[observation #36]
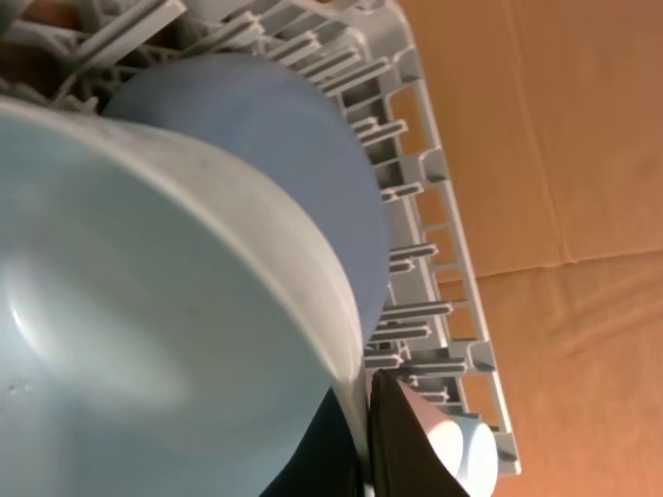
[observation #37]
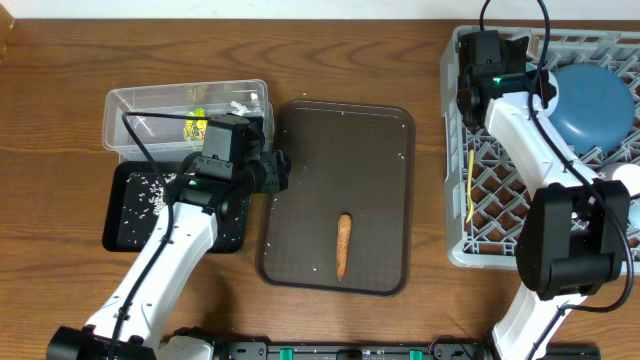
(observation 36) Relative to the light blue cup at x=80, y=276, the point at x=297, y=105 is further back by 0.113 m.
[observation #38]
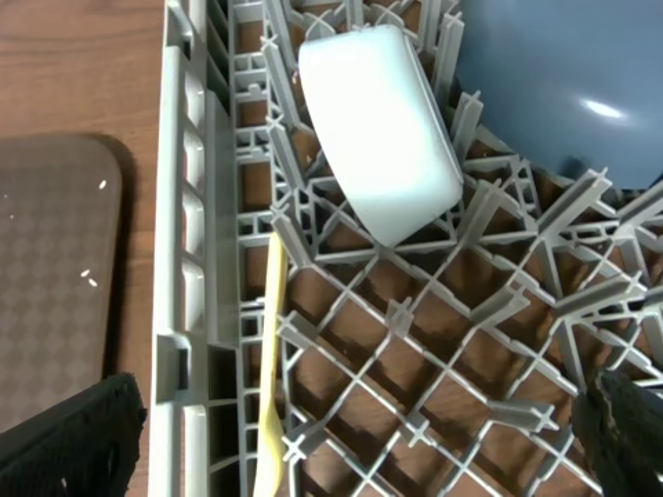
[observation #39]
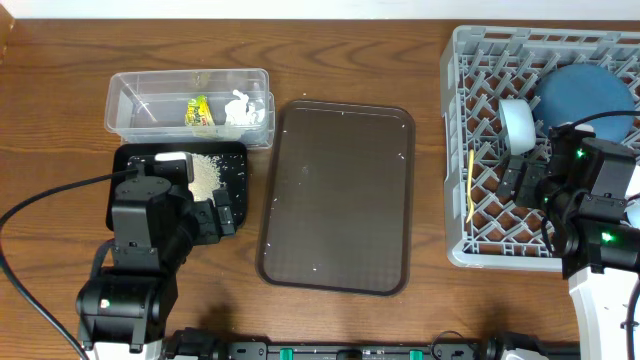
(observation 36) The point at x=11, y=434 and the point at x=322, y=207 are 0.160 m apart.
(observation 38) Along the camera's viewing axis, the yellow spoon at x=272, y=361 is 0.260 m out.
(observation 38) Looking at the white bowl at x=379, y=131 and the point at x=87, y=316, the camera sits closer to the white bowl at x=379, y=131.
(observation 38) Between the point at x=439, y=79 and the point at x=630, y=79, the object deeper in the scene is the point at x=439, y=79.
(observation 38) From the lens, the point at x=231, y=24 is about 0.356 m away.
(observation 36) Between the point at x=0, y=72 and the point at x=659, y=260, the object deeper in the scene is the point at x=659, y=260.
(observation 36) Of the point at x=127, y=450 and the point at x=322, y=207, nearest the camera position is the point at x=127, y=450.
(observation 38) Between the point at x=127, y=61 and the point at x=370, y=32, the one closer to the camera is the point at x=370, y=32.
